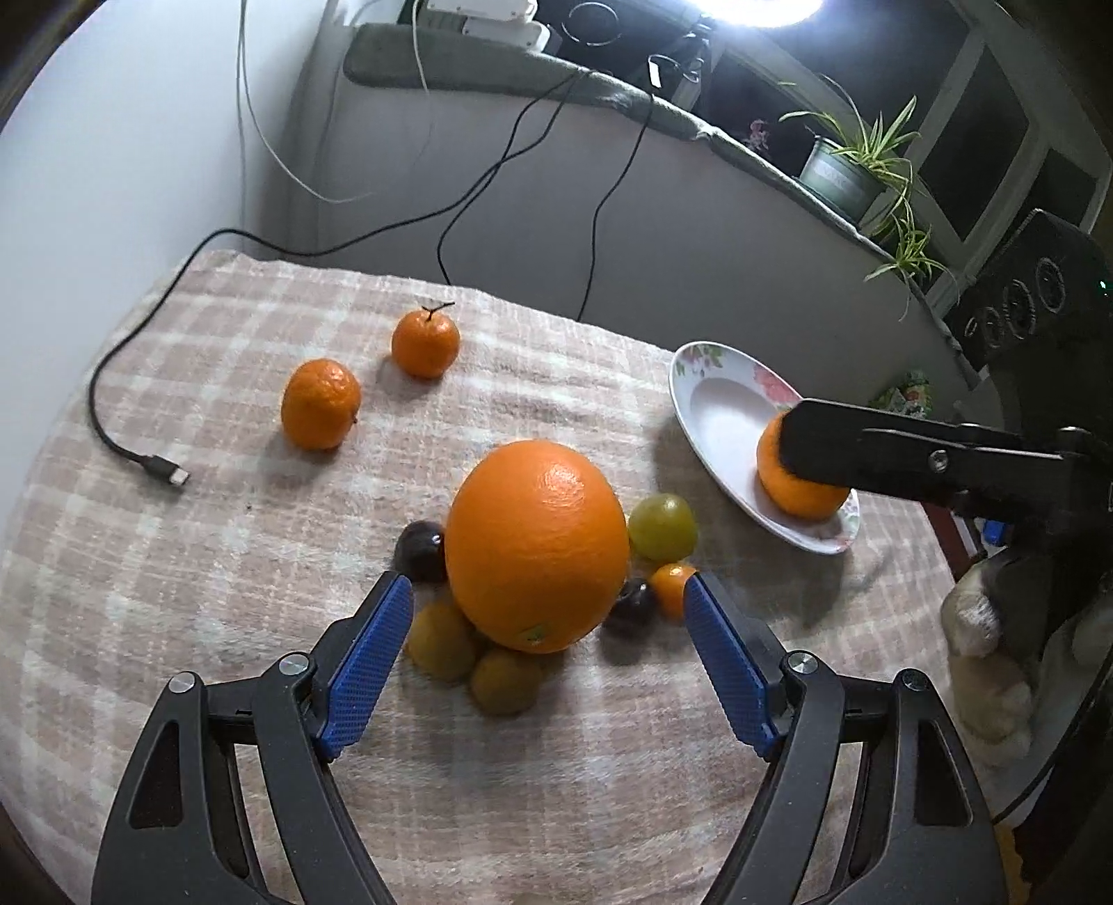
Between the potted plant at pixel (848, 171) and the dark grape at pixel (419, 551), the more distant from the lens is the potted plant.
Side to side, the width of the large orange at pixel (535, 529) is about six centimetres.
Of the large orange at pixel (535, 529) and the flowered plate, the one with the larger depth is the flowered plate.
